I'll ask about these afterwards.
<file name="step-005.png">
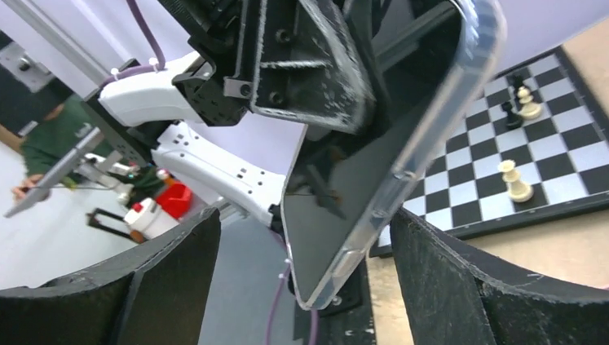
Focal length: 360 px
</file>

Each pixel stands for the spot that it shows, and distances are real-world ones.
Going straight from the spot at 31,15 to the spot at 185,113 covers 47.6 cm.
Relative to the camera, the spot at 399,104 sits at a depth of 10.6 cm.
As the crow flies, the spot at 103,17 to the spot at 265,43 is 72.3 cm.
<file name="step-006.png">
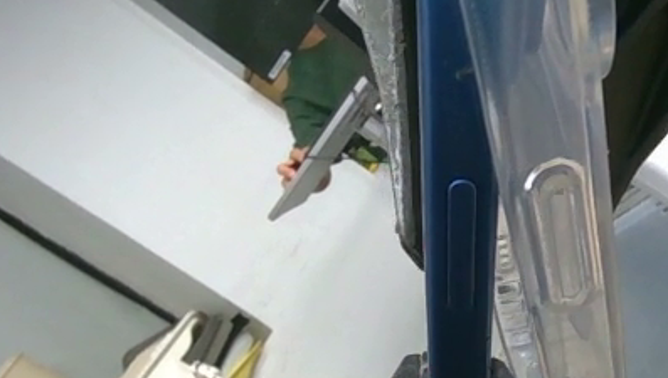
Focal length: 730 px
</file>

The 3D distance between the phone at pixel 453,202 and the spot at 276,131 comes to 316.1 cm.
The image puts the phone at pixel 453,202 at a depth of 8.1 cm.
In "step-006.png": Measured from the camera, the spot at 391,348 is 295.8 cm away.
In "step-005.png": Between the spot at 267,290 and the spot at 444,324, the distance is 56.0 cm.
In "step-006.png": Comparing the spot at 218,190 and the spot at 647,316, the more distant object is the spot at 218,190.
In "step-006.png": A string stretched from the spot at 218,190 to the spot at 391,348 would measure 92.4 cm.
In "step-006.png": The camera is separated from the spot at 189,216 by 286.4 cm.
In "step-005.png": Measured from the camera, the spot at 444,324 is 9.0 cm away.
